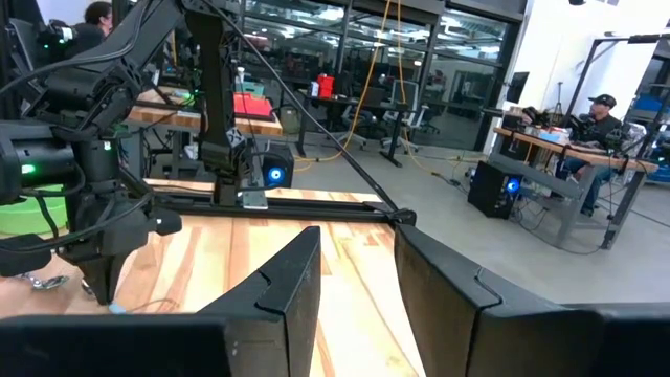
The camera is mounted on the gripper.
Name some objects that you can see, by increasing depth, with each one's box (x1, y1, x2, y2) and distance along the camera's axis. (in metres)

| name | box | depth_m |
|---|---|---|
| wooden workbench | [0, 188, 424, 377] | 0.457 |
| black computer tower | [262, 143, 294, 187] | 2.446 |
| wooden workbench | [493, 128, 657, 173] | 2.827 |
| black computer tower | [468, 161, 522, 219] | 3.377 |
| black baseball cap | [588, 94, 617, 109] | 3.423 |
| black monitor | [506, 72, 529, 104] | 3.739 |
| black monitor | [335, 70, 353, 97] | 4.306 |
| black desk | [296, 90, 416, 168] | 4.865 |
| office chair | [332, 104, 377, 150] | 4.877 |
| office chair | [380, 80, 428, 154] | 5.126 |
| office chair | [418, 109, 441, 134] | 5.361 |

